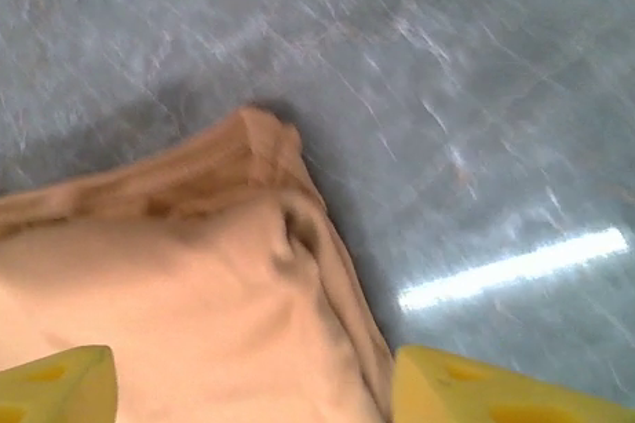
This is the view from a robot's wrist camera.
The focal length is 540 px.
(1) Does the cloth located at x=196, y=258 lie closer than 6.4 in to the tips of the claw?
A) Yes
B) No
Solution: A
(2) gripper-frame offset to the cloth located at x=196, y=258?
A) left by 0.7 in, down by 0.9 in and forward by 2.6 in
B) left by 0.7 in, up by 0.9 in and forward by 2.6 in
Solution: A
